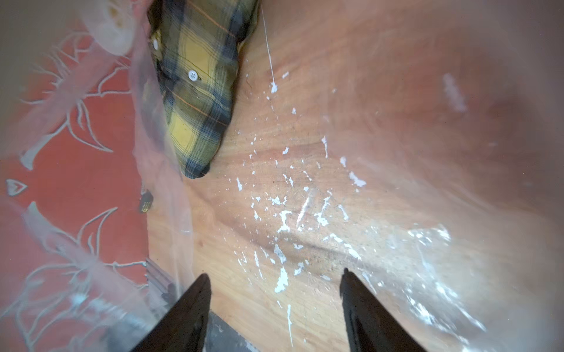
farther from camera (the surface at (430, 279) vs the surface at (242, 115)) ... The surface at (242, 115).
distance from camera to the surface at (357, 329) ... 81mm.
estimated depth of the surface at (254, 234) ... 287mm.
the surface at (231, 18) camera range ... 247mm.
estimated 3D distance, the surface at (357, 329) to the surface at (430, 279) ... 112mm.
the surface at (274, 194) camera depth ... 258mm.
